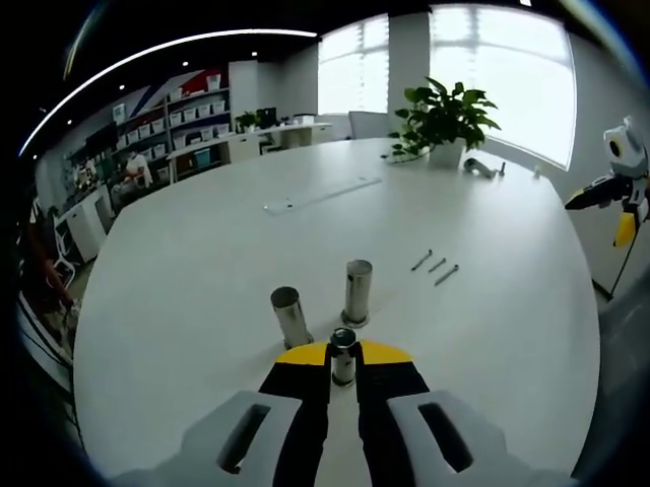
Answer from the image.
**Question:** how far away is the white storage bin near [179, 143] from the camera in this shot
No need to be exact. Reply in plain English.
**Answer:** Roughly 3209mm.

